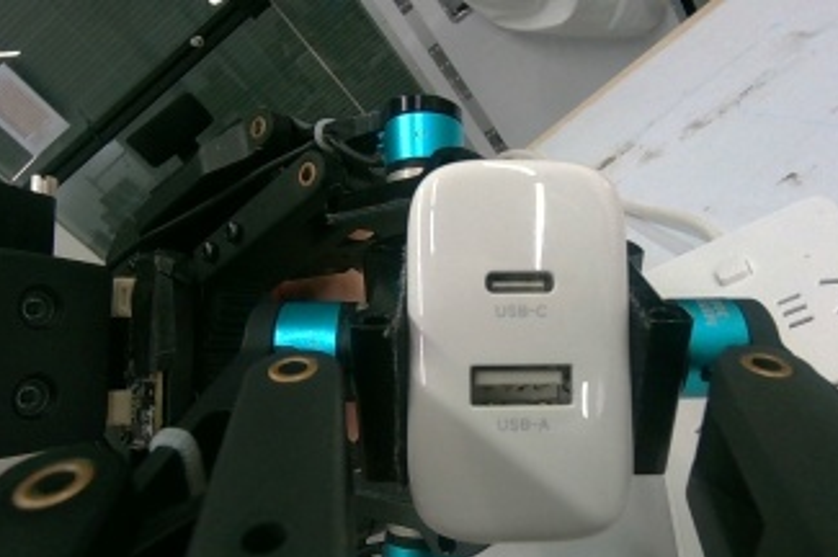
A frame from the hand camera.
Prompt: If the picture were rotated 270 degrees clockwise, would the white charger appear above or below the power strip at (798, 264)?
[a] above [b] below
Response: [b]

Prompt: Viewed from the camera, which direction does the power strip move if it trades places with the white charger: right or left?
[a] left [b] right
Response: [a]

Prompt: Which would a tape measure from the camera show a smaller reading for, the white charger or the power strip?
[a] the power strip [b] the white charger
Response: [b]

